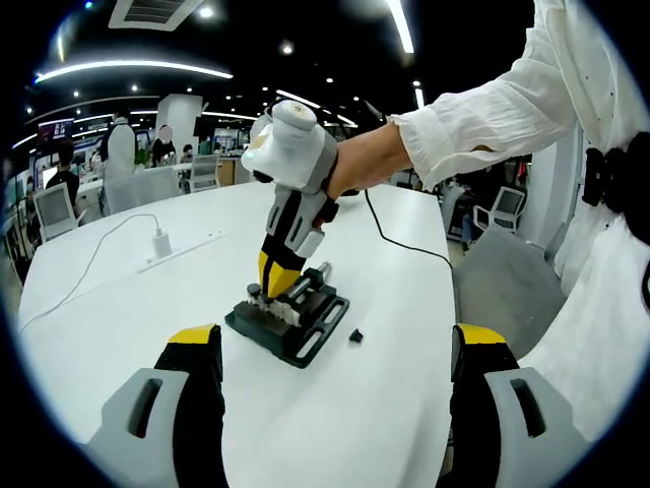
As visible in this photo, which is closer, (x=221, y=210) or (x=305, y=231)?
(x=305, y=231)

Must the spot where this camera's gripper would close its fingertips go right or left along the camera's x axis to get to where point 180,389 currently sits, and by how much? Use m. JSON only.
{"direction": "left", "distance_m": 0.056}

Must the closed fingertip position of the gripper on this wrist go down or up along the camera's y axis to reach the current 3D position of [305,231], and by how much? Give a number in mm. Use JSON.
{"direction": "up", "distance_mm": 64}

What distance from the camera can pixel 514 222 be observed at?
5.838 ft

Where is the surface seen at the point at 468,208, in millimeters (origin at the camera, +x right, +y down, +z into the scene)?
(1776, -368, 2371)

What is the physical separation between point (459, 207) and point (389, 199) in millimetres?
1859

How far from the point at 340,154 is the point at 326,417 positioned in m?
0.271

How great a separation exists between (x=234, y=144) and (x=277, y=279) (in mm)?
6700

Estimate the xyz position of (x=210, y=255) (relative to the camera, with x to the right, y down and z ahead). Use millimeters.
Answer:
(-275, 42, 429)

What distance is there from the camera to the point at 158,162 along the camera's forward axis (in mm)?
2814

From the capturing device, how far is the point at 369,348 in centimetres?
26.0

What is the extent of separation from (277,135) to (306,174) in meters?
0.043

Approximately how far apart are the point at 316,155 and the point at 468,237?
110.63 inches

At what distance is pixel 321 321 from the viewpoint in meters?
0.291

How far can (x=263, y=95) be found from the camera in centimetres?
467.3

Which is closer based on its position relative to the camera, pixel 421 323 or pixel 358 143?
pixel 358 143

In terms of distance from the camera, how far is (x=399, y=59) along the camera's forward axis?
2.581 meters

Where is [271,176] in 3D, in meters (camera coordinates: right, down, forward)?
(-0.055, -0.056, 0.186)

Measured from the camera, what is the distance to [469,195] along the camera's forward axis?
232.5 centimetres

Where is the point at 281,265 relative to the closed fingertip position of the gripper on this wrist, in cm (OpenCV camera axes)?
(-5.7, -2.8, 10.5)

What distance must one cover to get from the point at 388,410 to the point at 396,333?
5.06 inches

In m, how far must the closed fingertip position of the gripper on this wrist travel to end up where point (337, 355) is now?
0.160

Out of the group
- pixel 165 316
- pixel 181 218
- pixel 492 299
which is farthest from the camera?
pixel 181 218

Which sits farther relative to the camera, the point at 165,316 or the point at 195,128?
the point at 195,128

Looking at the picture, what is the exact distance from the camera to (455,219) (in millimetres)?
2604

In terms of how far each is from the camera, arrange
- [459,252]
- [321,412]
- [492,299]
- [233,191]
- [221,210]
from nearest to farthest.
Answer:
[321,412] < [492,299] < [221,210] < [233,191] < [459,252]

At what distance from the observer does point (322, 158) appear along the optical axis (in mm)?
187
